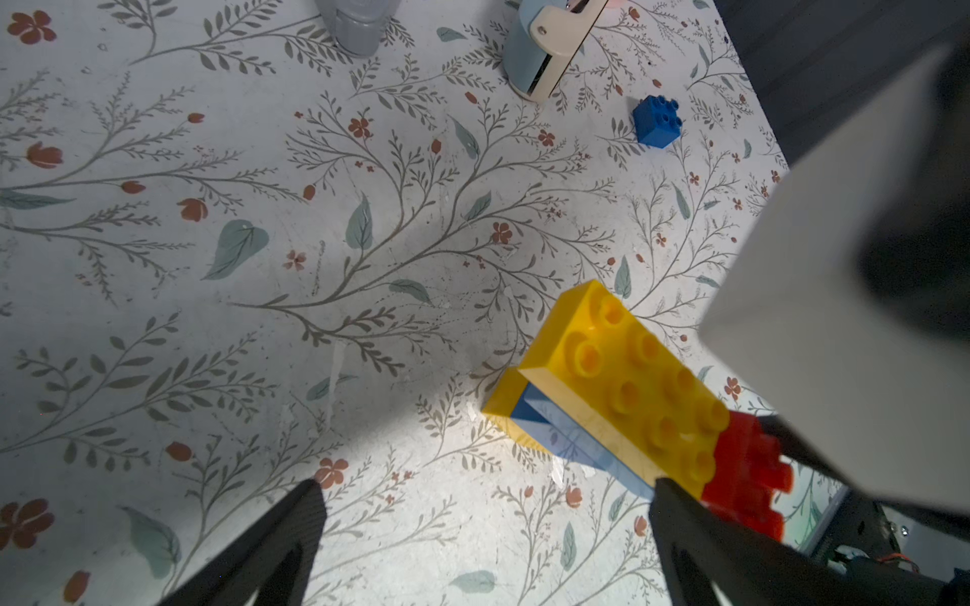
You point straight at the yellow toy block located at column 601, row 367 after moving 3.6 centimeters to the right and 2.4 centimeters up.
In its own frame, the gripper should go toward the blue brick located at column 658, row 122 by 15.0 centimeters to the right and 8.5 centimeters up.
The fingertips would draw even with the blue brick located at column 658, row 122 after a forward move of 26.5 centimeters.
